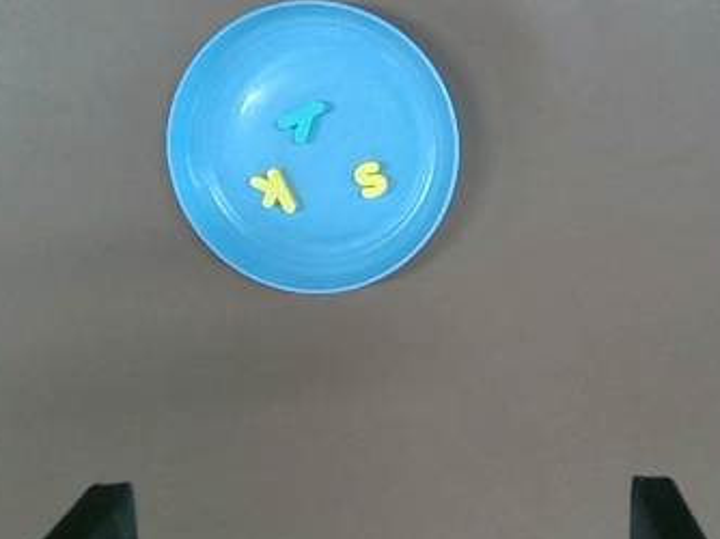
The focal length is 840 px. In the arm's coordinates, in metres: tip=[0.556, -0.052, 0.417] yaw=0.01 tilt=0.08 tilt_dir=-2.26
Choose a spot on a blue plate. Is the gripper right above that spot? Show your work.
Blue plate: at (229, 117)
Spot straight below the gripper: (457, 181)
Offset right in the picture: about -0.158 m
Offset up in the picture: about 0.044 m
Picture right, in the arm's axes = (cos(yaw), sin(yaw)) = (cos(0.01), sin(0.01)) = (1.000, 0.010)
Picture up, in the arm's axes = (-sin(yaw), cos(yaw)) = (-0.010, 1.000)
Move = offset right * picture right + offset up * picture up = -0.158 * (1.000, 0.010) + 0.044 * (-0.010, 1.000) = (-0.158, 0.042) m
Goal = tip + move = (0.556, -0.052) + (-0.158, 0.042) = (0.398, -0.010) m
Length of the move = sqrt((-0.158)^2 + 0.042^2) = 0.163 m
Lined up (within 0.02 m)? 0.163 >= 0.02, so no
